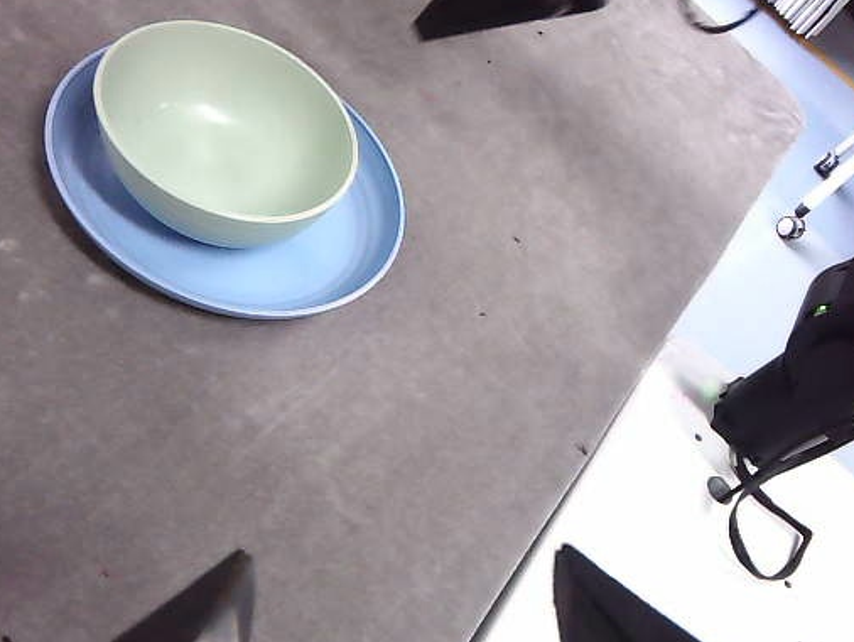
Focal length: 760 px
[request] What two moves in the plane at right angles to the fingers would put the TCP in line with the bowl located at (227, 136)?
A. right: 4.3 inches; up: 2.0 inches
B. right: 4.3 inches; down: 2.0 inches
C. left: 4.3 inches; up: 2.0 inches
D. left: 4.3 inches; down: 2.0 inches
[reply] C
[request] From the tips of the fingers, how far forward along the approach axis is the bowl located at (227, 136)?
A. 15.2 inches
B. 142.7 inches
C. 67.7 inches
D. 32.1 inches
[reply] A
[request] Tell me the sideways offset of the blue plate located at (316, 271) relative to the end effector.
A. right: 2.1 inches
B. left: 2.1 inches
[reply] B
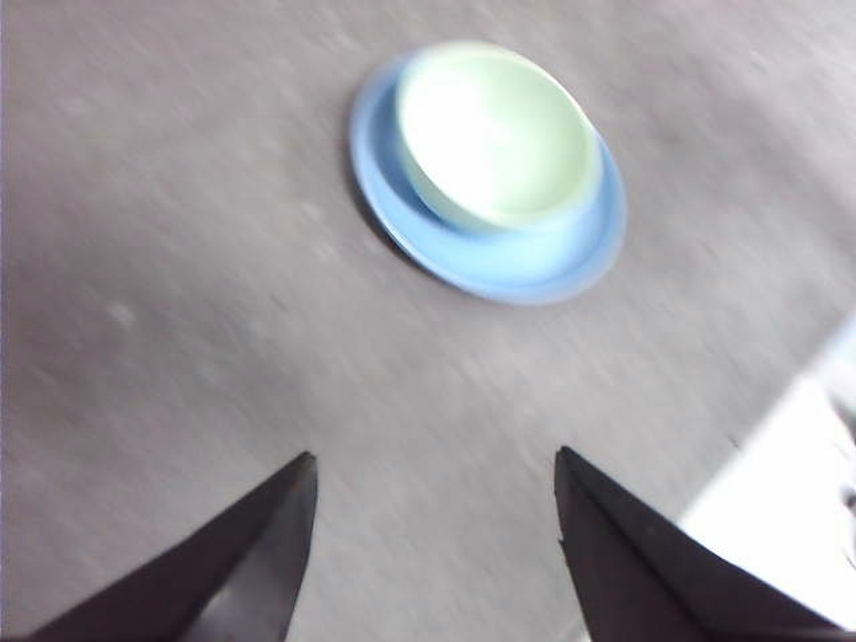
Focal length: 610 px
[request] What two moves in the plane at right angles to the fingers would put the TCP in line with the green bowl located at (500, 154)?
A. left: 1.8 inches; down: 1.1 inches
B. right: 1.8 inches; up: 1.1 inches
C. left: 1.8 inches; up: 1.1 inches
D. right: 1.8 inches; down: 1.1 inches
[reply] B
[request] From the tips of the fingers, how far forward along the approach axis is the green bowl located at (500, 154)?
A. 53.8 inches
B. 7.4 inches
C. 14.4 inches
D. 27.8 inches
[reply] C
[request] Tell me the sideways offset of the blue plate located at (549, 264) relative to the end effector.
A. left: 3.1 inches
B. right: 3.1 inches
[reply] B
